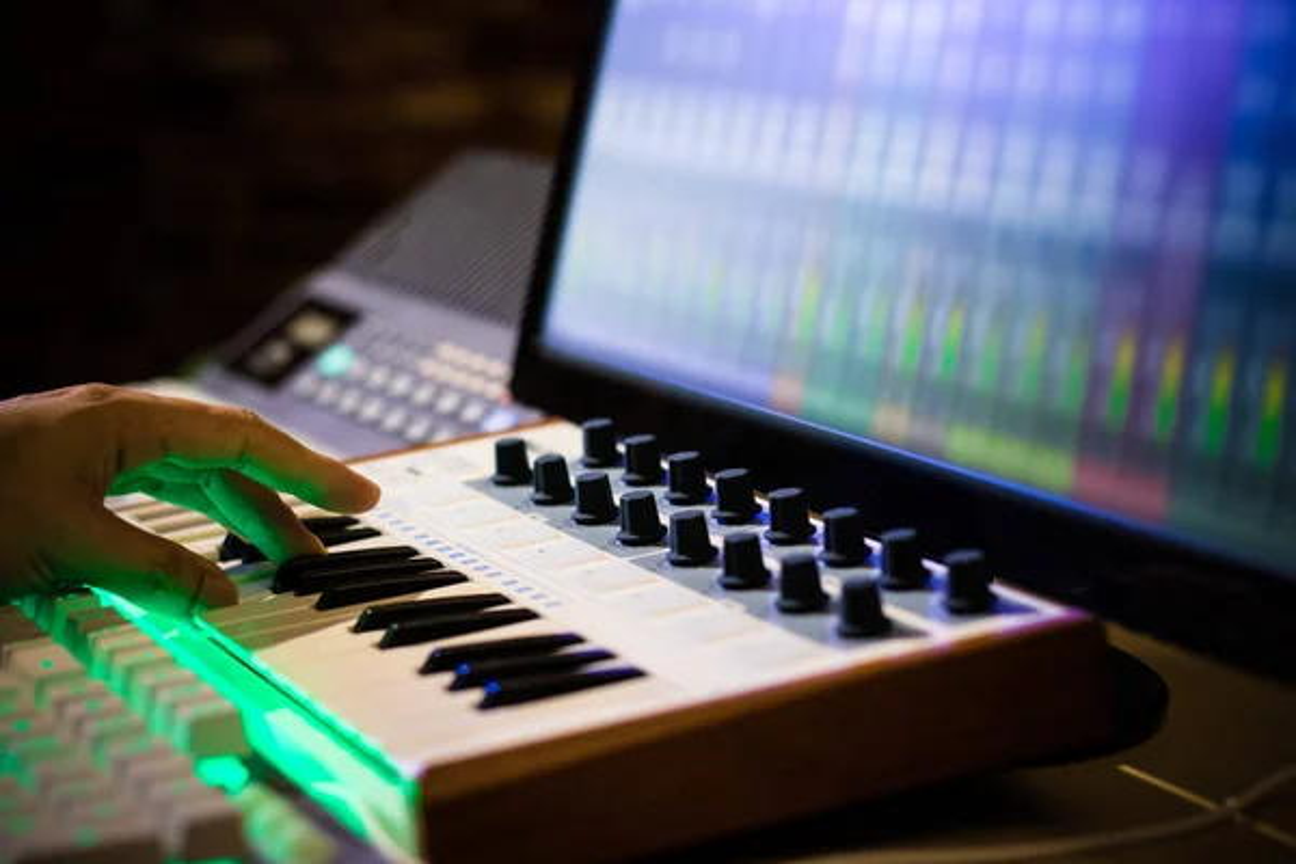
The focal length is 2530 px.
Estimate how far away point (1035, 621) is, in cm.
85.7
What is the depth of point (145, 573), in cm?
93.4
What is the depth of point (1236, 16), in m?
0.836
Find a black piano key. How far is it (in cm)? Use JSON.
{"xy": [549, 685], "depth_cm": 83.2}
